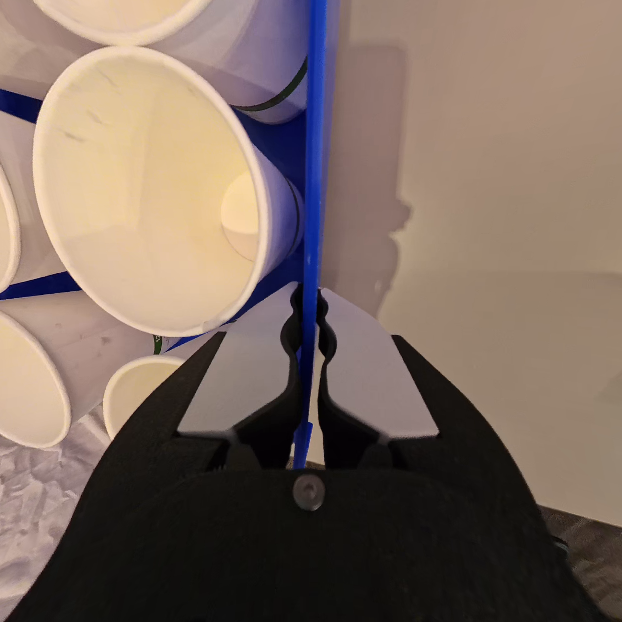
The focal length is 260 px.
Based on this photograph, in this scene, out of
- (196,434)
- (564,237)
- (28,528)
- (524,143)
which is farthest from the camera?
(28,528)

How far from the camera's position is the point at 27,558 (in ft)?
1.140

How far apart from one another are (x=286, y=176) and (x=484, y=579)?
189 mm

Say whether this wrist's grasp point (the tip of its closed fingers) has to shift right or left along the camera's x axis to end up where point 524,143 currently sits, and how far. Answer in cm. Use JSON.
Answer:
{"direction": "right", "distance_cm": 15.1}

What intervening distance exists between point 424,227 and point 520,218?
0.070 metres

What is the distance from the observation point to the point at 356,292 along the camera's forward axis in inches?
10.03

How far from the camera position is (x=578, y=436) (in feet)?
0.934

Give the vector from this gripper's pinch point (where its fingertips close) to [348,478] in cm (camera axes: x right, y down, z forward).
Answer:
(0.8, 4.2, -9.2)

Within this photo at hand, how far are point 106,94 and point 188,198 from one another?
56 millimetres

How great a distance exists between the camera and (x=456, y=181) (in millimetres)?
200

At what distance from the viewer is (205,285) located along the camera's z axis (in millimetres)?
127

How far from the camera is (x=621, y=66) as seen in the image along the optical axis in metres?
0.159

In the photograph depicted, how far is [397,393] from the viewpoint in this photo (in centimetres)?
7.3

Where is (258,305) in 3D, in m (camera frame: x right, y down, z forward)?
(-0.022, -0.002, 0.109)

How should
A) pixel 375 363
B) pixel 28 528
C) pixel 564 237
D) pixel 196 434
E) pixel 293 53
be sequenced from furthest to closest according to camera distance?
pixel 28 528, pixel 564 237, pixel 293 53, pixel 375 363, pixel 196 434

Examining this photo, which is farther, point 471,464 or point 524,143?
point 524,143

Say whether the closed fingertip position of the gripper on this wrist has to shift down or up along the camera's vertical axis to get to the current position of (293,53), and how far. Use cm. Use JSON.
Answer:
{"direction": "up", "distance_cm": 10.2}

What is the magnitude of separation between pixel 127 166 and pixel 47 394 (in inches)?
4.91

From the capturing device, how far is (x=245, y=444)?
0.196 ft

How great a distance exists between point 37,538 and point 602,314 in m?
0.717

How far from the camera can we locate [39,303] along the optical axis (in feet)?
0.491

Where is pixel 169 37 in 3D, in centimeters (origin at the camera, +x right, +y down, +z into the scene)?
(-4.0, -7.7, 7.3)

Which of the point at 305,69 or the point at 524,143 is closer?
the point at 305,69

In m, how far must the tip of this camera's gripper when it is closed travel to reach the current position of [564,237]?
0.213

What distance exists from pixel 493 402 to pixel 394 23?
340 mm

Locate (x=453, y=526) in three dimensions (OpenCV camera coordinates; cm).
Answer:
(2.4, 3.7, 4.5)

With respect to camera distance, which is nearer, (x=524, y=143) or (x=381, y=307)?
(x=524, y=143)
